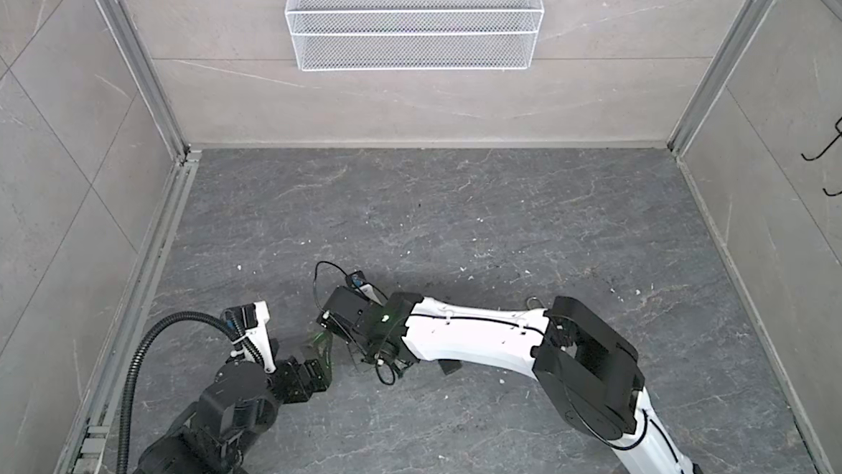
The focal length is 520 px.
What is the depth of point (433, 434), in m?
0.831
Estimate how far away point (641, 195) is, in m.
1.151
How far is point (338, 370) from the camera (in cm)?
89.5
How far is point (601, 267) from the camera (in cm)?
102.9
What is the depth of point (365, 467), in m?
0.800
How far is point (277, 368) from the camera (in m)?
0.664
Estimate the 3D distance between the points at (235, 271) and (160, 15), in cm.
51.7
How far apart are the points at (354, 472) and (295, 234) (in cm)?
46.0
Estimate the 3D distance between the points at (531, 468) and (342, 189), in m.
0.647
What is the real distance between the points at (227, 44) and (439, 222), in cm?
56.5
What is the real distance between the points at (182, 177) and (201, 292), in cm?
33.9
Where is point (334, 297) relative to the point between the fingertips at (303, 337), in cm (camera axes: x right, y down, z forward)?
5.3, -7.0, -5.8
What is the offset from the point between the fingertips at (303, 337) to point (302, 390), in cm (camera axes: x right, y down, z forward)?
1.9, 3.9, -10.2
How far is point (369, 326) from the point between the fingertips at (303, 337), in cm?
12.7
